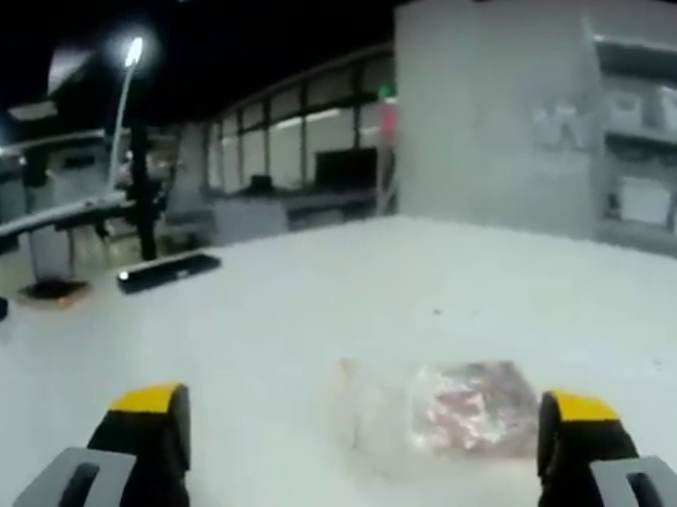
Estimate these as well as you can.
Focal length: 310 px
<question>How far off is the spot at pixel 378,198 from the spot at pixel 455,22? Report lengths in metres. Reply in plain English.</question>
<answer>From the spot at pixel 455,22 to the spot at pixel 378,198 it is 1.742 metres.</answer>
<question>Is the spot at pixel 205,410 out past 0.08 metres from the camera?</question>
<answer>Yes</answer>
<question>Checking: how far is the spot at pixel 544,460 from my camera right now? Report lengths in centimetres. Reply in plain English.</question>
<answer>Seen from the camera, the spot at pixel 544,460 lies at a depth of 6.2 centimetres.</answer>
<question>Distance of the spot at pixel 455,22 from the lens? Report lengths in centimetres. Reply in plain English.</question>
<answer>In this image, the depth of the spot at pixel 455,22 is roughly 196.8 centimetres.</answer>
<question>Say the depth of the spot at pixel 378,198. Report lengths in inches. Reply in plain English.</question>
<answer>The range from the camera to the spot at pixel 378,198 is 105.4 inches.</answer>
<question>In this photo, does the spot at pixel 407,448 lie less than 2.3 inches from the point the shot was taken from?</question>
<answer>No</answer>
